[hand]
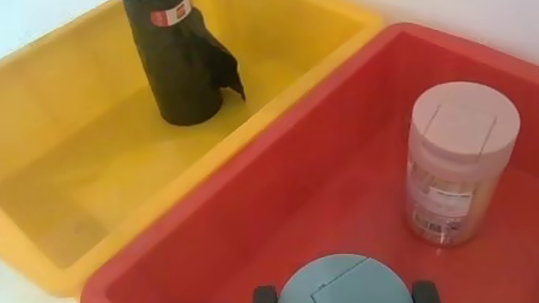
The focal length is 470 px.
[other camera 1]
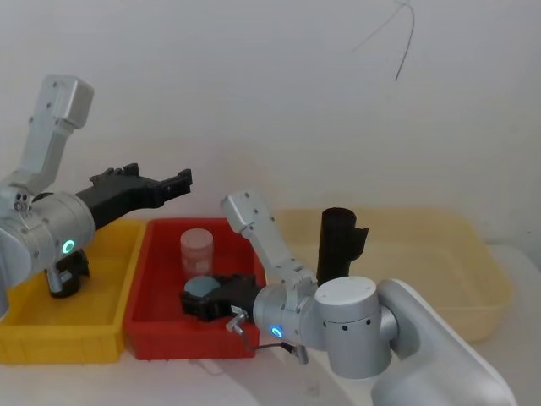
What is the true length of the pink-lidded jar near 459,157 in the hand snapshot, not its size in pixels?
0.088 m
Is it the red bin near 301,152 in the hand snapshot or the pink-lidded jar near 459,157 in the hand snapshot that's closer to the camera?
the pink-lidded jar
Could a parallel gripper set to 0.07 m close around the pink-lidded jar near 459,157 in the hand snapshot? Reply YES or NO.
YES
